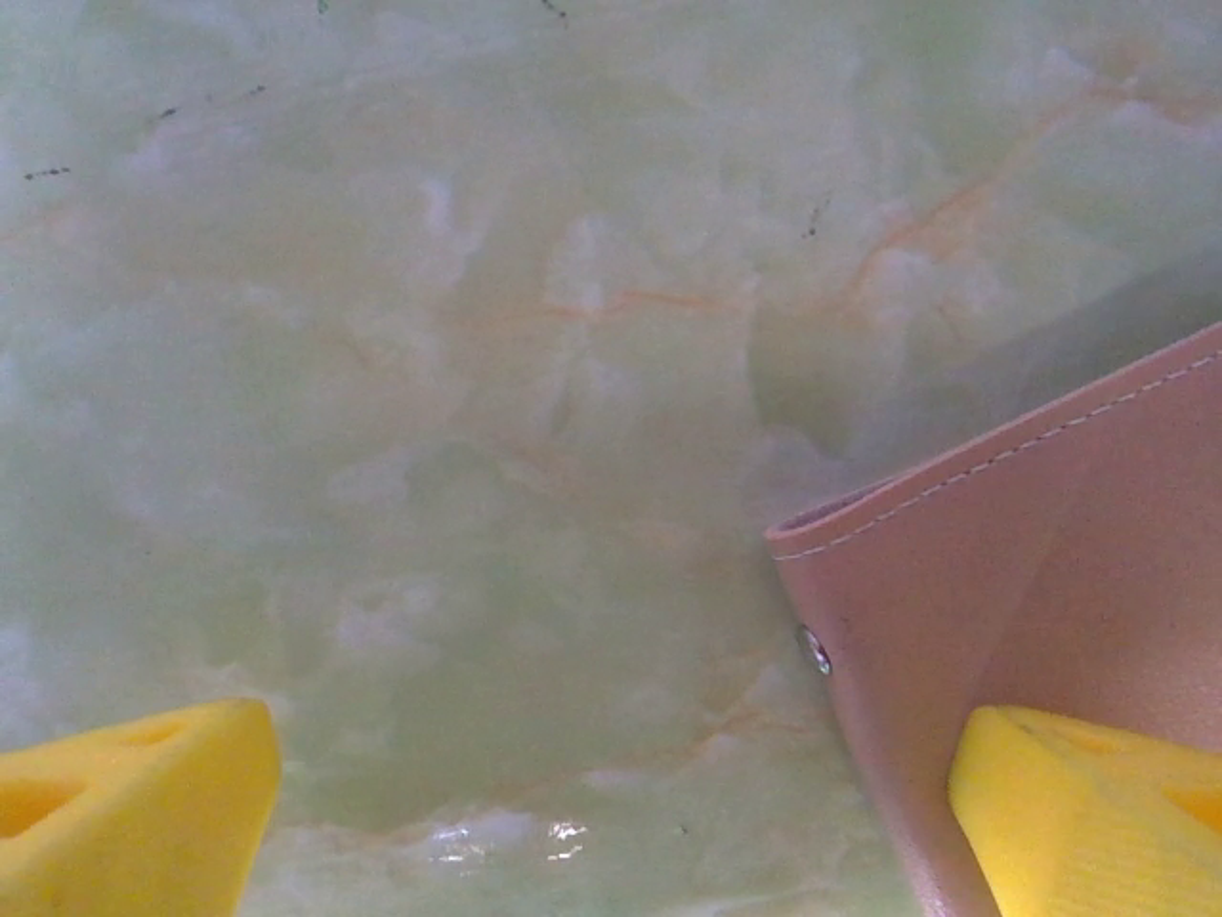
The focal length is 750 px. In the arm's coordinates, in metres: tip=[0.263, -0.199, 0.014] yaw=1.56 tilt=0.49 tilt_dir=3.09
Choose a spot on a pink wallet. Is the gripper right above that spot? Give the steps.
Pink wallet: at (1037, 568)
Going straight down, the gripper lands at: (619, 684)
Error right in the image ≈ 0.049 m
Error up in the image ≈ 0.018 m
Image right, in the arm's axes = (cos(yaw), sin(yaw)) = (cos(1.56), sin(1.56)) = (0.011, 1.000)
Image up, in the arm's axes = (-sin(yaw), cos(yaw)) = (-1.000, 0.011)
Move = error right * image right + error up * image up = 0.049 * (0.011, 1.000) + 0.018 * (-1.000, 0.011) = (-0.017, 0.049) m
New position = tip + move = (0.263, -0.199) + (-0.017, 0.049) = (0.246, -0.150) m
Length of the move = sqrt((-0.017)^2 + 0.049^2) = 0.052 m
Lined up (within 0.02 m)? 0.052 >= 0.02, so no
